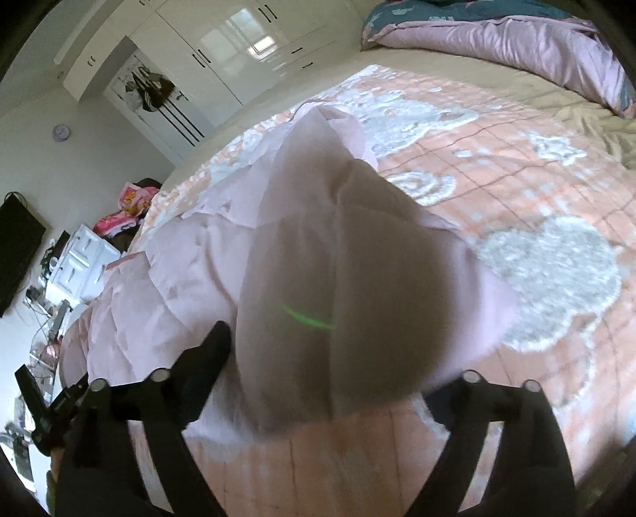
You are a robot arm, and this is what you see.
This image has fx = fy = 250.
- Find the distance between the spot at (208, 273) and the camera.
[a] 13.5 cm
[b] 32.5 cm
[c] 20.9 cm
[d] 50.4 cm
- [a] 13.5 cm
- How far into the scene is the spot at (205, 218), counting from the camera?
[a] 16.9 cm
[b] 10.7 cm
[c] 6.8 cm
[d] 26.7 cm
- [a] 16.9 cm
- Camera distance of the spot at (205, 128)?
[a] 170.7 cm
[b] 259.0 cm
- [b] 259.0 cm
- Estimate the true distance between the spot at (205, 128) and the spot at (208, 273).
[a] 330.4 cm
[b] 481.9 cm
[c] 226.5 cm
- [a] 330.4 cm
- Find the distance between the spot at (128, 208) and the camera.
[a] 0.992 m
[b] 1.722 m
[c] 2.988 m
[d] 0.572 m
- [b] 1.722 m
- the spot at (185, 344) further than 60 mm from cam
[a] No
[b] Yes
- [b] Yes
